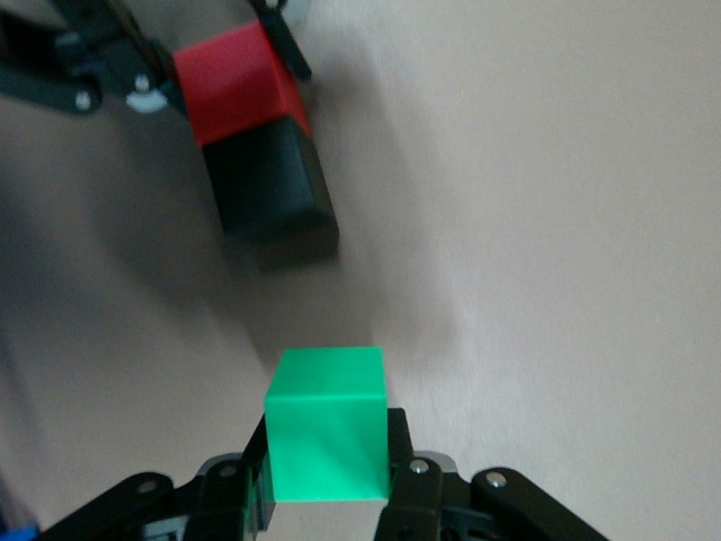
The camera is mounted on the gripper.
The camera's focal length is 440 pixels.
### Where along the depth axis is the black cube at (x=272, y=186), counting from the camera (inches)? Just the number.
6.0

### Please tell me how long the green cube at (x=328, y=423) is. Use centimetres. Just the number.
5.1

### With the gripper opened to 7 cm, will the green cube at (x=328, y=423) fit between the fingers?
Yep.

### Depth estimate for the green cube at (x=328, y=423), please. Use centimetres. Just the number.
12.3

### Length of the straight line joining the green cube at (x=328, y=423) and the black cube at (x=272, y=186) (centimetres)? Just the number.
8.2

